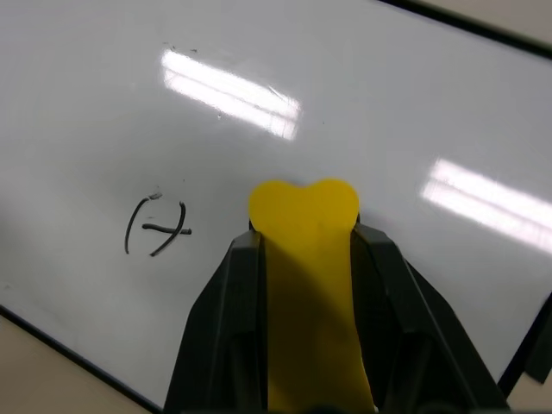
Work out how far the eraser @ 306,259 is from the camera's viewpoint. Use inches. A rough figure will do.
4 inches.
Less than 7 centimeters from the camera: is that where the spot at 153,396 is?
No.
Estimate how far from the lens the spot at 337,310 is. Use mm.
88 millimeters.
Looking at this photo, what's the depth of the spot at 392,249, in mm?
76 millimeters.
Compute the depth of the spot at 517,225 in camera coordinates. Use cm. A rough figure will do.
12 centimeters.
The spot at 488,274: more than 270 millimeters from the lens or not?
No.
